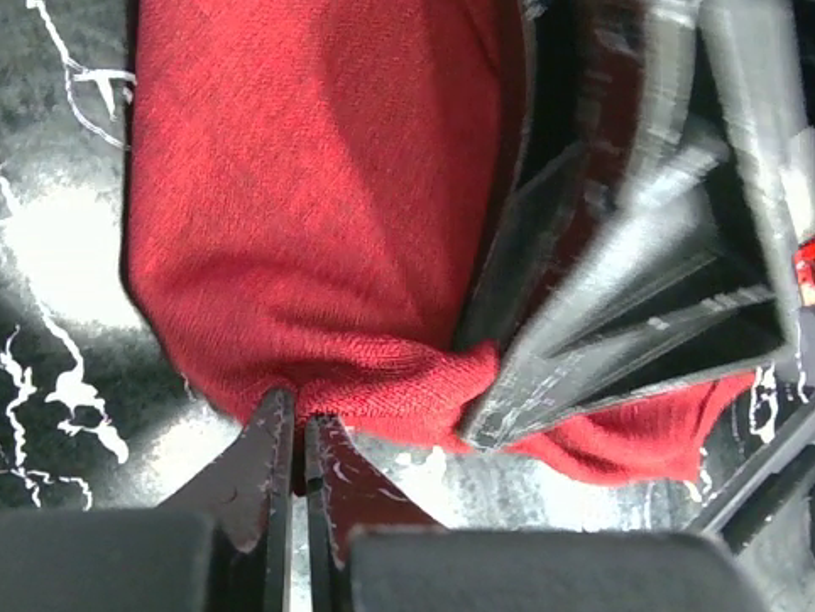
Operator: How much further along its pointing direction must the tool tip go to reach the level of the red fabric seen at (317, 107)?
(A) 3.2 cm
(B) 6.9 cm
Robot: (B)
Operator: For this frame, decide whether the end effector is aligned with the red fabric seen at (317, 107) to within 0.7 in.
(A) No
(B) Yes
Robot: (A)
